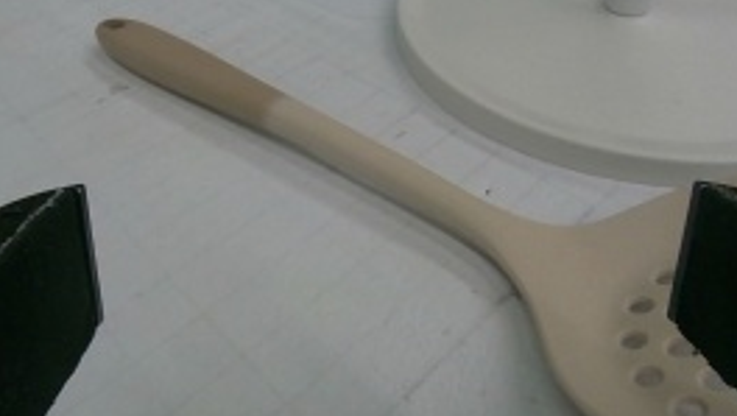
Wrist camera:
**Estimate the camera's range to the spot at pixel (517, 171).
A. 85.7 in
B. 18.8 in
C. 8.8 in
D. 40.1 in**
C

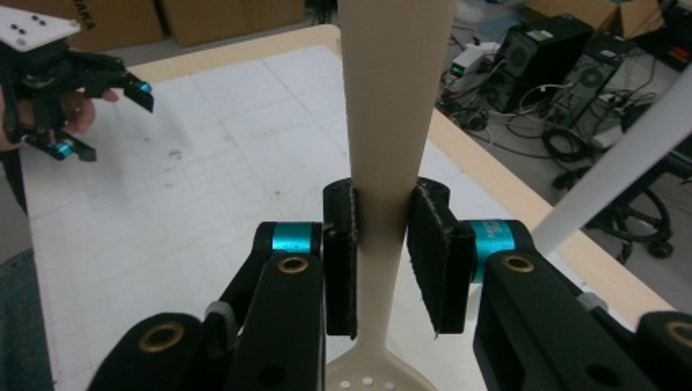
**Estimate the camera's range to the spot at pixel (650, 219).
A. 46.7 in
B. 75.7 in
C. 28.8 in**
A

